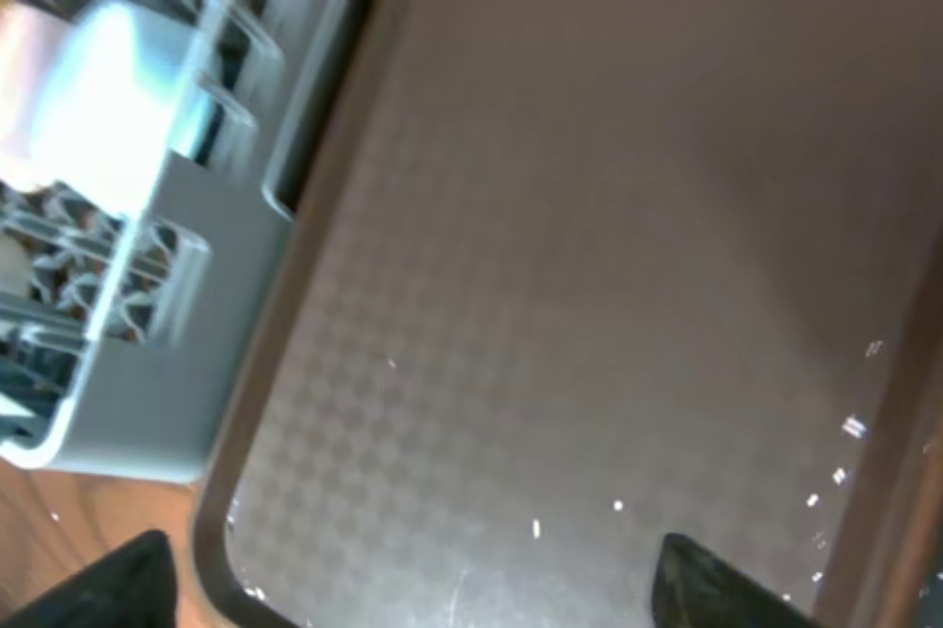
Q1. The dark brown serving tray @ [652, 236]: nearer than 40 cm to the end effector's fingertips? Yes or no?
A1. yes

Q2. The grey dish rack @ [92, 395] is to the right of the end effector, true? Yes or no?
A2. no

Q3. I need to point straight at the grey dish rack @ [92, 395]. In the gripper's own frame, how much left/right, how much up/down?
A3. 149 mm left / 71 mm down

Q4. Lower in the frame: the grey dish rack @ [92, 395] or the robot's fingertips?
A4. the robot's fingertips

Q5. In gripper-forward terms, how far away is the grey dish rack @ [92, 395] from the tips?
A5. about 192 mm

